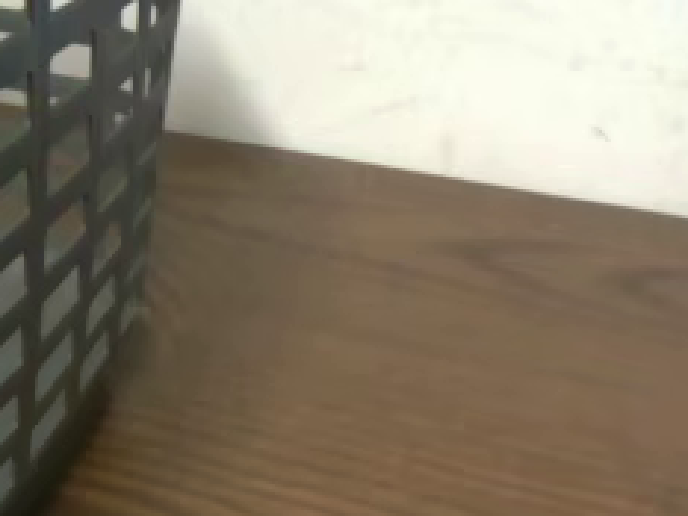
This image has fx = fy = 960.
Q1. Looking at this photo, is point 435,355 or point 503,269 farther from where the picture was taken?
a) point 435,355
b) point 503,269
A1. b

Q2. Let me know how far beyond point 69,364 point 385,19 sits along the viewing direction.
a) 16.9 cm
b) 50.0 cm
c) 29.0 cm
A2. c

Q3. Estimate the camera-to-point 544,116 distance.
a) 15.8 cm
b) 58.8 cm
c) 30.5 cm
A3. b

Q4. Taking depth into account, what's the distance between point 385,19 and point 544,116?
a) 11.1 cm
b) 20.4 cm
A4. a

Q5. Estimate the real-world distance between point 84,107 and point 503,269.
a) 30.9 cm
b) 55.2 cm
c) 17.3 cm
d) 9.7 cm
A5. a

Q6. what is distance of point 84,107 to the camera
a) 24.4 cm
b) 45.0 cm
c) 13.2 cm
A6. a

